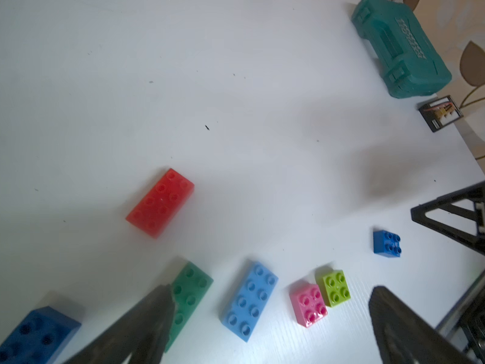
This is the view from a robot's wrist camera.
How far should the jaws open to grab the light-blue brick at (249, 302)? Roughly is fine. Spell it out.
three centimetres
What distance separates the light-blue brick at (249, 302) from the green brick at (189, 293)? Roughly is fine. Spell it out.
six centimetres
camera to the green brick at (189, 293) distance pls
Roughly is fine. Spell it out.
nineteen centimetres
